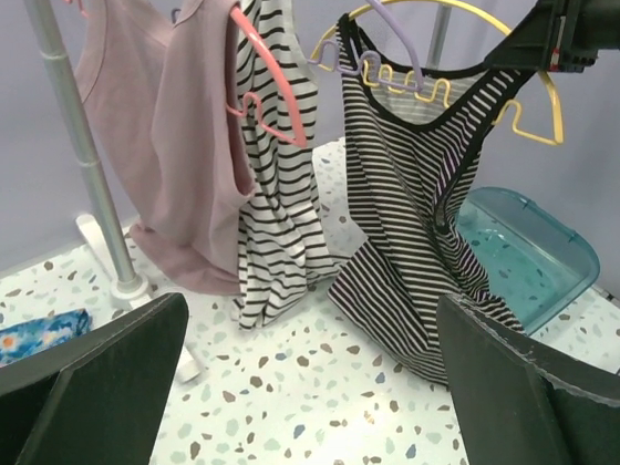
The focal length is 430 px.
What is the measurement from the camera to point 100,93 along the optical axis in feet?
1.696

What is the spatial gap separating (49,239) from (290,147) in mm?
470

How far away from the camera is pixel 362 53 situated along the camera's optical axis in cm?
54.0

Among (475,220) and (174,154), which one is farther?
(475,220)

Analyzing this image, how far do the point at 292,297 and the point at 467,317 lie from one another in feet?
1.775

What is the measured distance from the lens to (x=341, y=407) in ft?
1.907

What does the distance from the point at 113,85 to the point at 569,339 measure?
0.748 m

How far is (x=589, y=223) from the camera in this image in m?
0.753

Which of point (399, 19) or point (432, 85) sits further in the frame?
point (399, 19)

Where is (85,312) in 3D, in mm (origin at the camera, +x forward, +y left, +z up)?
(639, 323, -116)

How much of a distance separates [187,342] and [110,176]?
0.990ft

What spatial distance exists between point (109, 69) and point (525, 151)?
70.7 centimetres

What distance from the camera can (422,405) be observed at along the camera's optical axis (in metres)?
0.588

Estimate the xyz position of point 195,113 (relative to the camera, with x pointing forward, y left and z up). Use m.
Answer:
(0.464, 0.121, 0.126)

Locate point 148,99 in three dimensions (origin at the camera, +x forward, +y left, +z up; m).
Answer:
(0.520, 0.191, 0.158)

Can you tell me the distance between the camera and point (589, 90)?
26.02 inches

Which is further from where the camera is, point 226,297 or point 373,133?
point 226,297

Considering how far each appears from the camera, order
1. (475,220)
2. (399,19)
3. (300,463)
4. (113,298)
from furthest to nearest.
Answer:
(399,19), (475,220), (113,298), (300,463)

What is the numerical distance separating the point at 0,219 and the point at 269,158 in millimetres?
443

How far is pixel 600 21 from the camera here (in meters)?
0.374

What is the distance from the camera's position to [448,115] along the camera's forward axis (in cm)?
51.7

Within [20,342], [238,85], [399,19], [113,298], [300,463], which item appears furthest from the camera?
[399,19]

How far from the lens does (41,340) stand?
580mm
